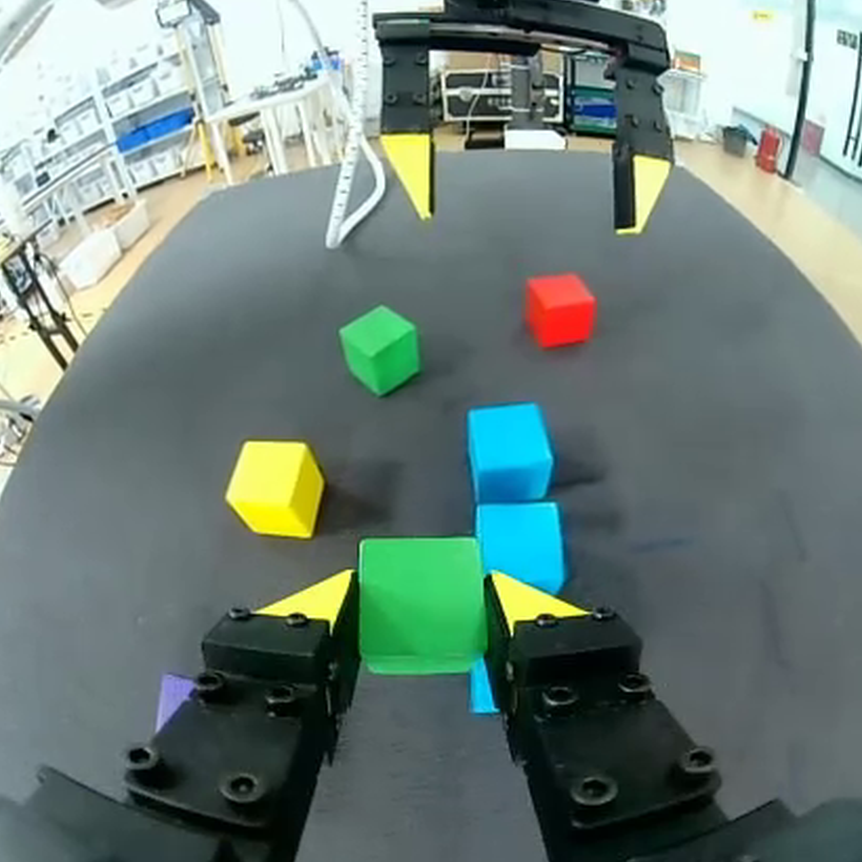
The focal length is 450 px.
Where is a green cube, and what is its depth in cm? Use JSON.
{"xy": [379, 345], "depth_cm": 21.9}
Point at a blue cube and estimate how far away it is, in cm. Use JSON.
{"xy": [505, 436], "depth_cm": 17.7}
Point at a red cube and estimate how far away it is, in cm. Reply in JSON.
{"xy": [562, 305], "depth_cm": 23.3}
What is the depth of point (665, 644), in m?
0.141
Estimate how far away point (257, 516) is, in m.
0.172
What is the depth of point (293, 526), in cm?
17.7
